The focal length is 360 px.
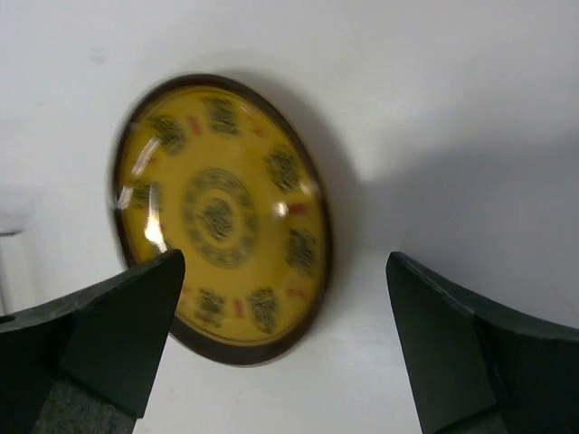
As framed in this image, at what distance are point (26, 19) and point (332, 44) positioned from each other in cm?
25.4

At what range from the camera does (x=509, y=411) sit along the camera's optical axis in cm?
6.6

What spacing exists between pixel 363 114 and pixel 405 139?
20 millimetres

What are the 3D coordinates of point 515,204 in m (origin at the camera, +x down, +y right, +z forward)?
(-0.003, 0.075, 0.122)

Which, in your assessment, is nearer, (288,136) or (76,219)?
(288,136)

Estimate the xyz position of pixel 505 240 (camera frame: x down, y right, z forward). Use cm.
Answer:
(0.9, 7.4, 12.5)

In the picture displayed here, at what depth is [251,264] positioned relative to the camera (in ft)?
0.60

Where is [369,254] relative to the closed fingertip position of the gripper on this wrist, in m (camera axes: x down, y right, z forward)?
(-0.002, 0.037, 0.005)

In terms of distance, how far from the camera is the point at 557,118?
0.11 m

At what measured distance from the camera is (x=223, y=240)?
190 millimetres

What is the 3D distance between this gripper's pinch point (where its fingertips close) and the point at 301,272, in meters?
0.02

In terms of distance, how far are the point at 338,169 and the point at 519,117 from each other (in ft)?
0.22

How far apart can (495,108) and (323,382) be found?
14.7cm

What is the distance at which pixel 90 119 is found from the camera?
0.24 m

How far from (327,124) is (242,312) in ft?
0.36

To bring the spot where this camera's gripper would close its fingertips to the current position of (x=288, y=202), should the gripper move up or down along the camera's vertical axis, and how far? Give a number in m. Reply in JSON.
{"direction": "up", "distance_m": 0.024}

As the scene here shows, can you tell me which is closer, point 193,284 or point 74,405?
point 74,405

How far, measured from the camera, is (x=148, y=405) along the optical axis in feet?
0.90

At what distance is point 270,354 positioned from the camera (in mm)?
179

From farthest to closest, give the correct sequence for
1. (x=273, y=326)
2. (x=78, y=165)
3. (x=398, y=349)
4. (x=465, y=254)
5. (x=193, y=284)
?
(x=78, y=165), (x=193, y=284), (x=273, y=326), (x=398, y=349), (x=465, y=254)

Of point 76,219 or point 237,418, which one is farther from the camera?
point 76,219

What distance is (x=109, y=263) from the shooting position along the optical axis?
264 millimetres

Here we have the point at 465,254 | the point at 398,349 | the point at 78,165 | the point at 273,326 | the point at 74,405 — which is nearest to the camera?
the point at 74,405

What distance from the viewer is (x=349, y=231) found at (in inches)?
6.16

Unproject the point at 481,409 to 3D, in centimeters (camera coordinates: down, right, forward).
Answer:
(4.0, 3.8, 7.3)

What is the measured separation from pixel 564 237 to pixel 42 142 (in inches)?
13.49

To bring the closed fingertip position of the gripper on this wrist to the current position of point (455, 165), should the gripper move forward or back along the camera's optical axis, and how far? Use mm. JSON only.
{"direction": "back", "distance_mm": 20}
